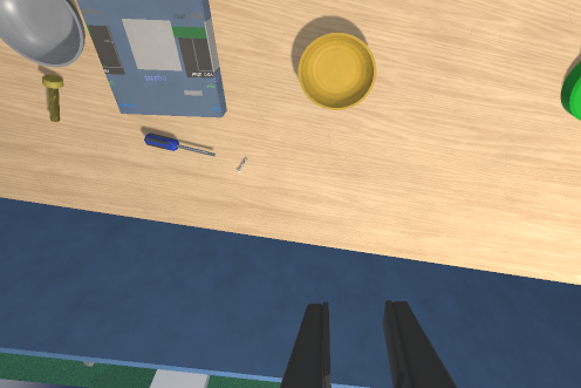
left or right from the jaws to the bolt at pixel (x=53, y=94): left
the book left/right from fingers (mm): left by 189
distance from camera to the bowl at pixel (x=31, y=15) (mm): 322
fingertips to the bowl at pixel (x=336, y=70) (mm): 283
the book distance to camera (mm): 304
